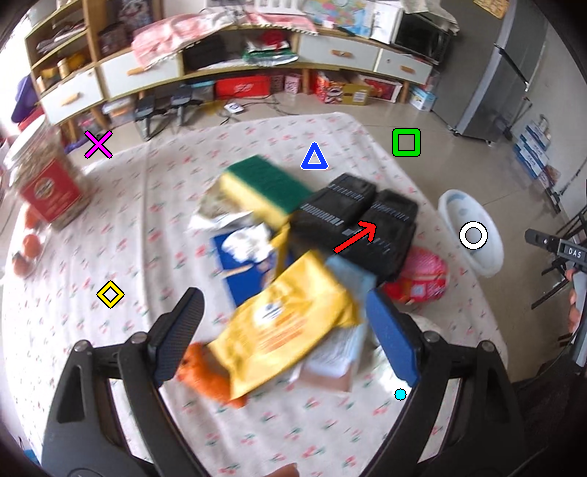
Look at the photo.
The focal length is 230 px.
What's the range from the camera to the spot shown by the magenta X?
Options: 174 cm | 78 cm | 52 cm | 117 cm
78 cm
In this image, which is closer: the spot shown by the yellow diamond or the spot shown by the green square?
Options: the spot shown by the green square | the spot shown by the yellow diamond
the spot shown by the yellow diamond
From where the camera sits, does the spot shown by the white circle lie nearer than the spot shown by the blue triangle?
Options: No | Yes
No
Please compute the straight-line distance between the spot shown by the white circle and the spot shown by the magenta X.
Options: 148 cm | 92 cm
148 cm
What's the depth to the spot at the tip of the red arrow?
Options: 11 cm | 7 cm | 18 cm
18 cm
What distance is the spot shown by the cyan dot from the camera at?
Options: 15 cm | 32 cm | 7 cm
15 cm
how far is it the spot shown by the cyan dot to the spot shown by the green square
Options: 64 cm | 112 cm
112 cm
